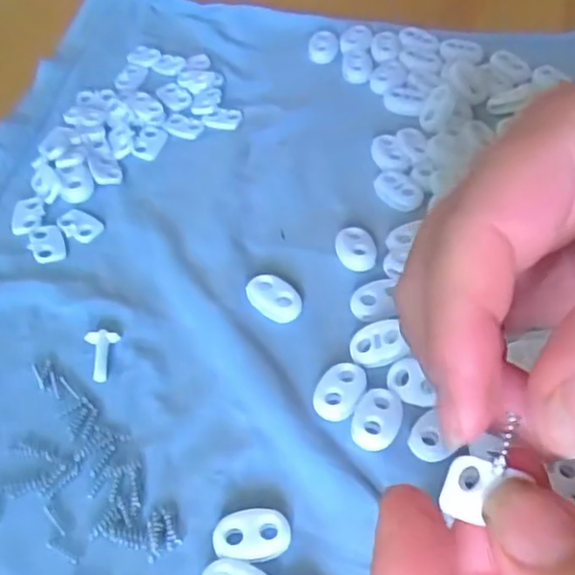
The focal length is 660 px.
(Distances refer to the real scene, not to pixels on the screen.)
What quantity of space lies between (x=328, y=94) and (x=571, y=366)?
0.24 meters

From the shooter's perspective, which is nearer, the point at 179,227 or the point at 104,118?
the point at 179,227

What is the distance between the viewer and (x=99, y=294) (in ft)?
0.83

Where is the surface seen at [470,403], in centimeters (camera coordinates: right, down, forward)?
(3.4, 2.2, 12.0)

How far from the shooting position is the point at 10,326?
0.803ft

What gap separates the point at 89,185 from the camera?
0.947ft

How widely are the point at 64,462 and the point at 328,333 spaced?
0.10m

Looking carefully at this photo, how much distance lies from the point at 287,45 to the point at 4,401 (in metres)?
0.23

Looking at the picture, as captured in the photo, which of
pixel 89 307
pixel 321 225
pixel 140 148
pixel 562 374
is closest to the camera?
pixel 562 374

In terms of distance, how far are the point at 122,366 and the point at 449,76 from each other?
0.676ft

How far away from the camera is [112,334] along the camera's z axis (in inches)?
9.30

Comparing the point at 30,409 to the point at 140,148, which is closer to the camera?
the point at 30,409

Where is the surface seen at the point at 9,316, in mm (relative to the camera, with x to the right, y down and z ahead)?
(-101, 11, 248)

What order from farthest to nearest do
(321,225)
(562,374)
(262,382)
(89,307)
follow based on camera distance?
(321,225)
(89,307)
(262,382)
(562,374)

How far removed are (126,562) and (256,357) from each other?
0.255 feet

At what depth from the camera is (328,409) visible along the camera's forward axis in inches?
8.43

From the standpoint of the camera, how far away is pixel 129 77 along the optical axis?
0.34 metres

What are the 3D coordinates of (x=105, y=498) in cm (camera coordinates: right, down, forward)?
(-5.6, 6.5, 20.1)

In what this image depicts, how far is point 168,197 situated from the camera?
285 millimetres

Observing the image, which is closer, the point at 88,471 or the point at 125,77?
the point at 88,471

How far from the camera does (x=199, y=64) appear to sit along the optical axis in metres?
0.34

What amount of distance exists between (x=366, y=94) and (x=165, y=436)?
0.642ft

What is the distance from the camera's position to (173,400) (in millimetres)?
223
